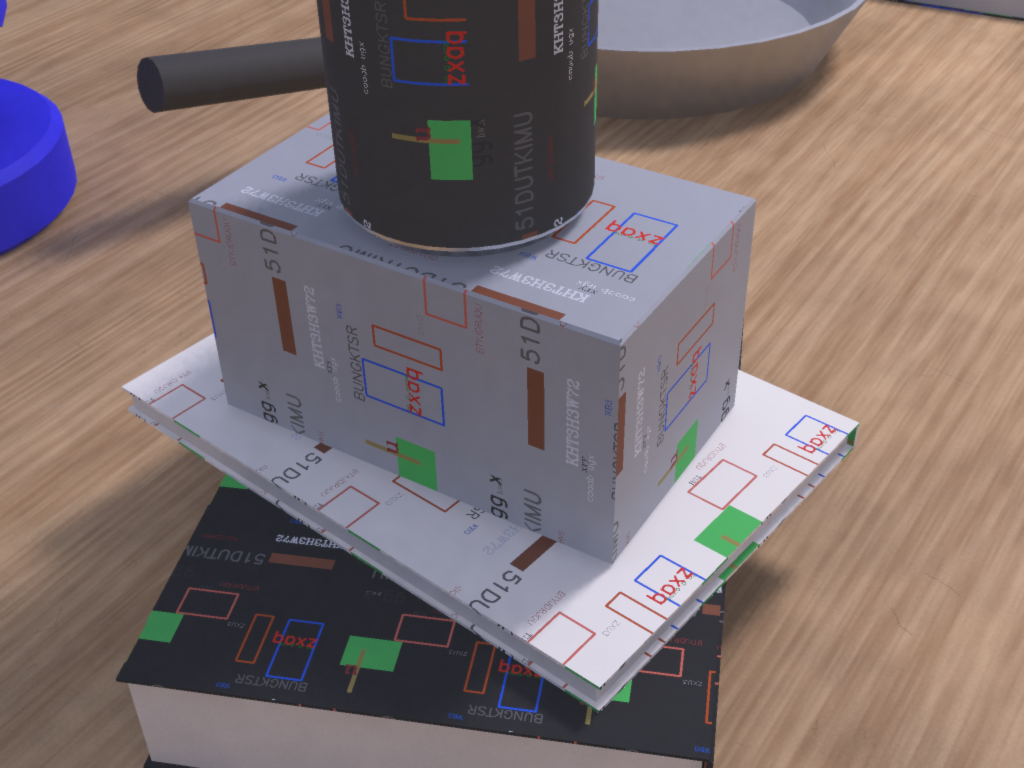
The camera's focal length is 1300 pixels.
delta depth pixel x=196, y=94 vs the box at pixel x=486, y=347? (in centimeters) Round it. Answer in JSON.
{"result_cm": 21}
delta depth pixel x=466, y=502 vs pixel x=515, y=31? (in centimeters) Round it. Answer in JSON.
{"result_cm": 7}
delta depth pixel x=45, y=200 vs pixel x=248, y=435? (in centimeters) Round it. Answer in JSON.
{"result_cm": 17}
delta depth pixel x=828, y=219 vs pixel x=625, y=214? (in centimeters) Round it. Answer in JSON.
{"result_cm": 22}
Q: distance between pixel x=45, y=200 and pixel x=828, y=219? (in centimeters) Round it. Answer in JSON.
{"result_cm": 33}
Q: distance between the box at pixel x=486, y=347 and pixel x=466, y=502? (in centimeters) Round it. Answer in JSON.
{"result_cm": 5}
